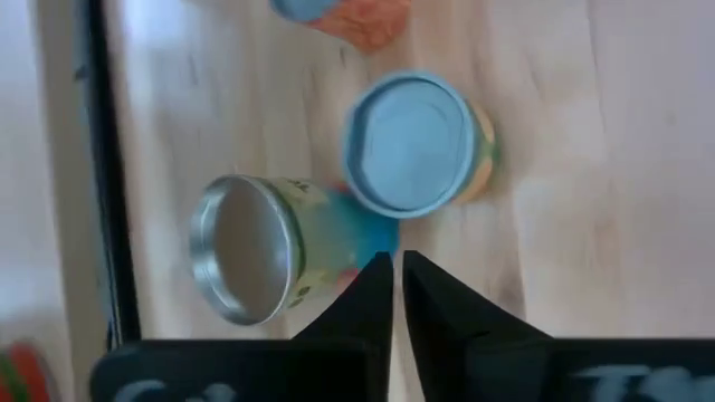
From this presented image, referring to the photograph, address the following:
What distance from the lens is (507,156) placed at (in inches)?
7.54

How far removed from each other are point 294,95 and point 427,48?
105 mm

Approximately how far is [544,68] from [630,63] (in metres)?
0.035

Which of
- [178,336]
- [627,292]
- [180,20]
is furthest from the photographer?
[178,336]

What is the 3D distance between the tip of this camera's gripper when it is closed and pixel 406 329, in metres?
0.135

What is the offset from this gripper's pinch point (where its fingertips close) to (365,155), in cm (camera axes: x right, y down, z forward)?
(-0.8, -4.3, 6.6)

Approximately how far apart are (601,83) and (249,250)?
179mm

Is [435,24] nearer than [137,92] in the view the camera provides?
Yes

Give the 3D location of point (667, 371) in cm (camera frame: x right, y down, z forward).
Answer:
(3.0, 1.6, 3.5)

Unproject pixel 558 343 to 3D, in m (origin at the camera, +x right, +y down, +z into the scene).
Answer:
(0.019, 0.013, 0.035)

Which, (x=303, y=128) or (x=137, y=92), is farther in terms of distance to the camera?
(x=137, y=92)

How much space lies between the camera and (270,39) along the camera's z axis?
0.276m

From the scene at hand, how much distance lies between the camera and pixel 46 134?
145mm

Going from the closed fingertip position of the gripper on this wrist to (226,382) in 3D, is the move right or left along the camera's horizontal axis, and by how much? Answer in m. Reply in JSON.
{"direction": "left", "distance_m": 0.024}

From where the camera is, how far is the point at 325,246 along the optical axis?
0.521 feet

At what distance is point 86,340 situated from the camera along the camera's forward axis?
0.479 ft

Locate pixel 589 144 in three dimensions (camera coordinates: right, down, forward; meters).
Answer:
(0.109, -0.029, 0.172)

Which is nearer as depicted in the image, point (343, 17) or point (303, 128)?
point (343, 17)

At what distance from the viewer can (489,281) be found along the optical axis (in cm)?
20.0

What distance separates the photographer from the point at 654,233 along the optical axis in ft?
0.527

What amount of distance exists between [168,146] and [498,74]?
1.019 feet

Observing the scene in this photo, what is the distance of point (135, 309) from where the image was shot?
0.406 metres

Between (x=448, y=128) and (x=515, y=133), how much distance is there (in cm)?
5.6

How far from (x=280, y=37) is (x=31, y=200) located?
0.188 meters

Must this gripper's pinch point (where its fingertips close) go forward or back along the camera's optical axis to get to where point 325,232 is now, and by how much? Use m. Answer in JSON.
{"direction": "forward", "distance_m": 0.051}

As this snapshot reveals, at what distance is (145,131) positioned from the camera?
374 mm

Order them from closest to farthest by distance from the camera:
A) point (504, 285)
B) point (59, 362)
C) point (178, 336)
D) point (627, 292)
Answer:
point (59, 362)
point (627, 292)
point (504, 285)
point (178, 336)
